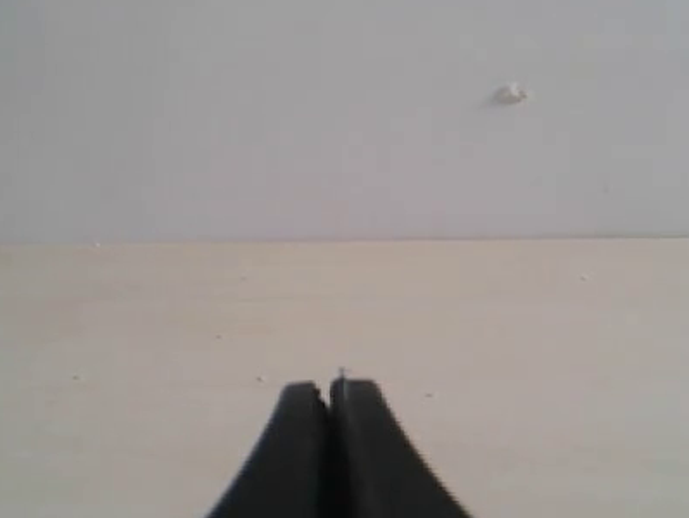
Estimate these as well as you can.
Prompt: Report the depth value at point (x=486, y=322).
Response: Point (x=486, y=322) is at a depth of 59.1 cm.

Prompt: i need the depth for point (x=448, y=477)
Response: In this image, the depth of point (x=448, y=477) is roughly 44.7 cm.

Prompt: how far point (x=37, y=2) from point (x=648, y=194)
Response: The real-world distance between point (x=37, y=2) and point (x=648, y=194) is approximately 49.8 cm.

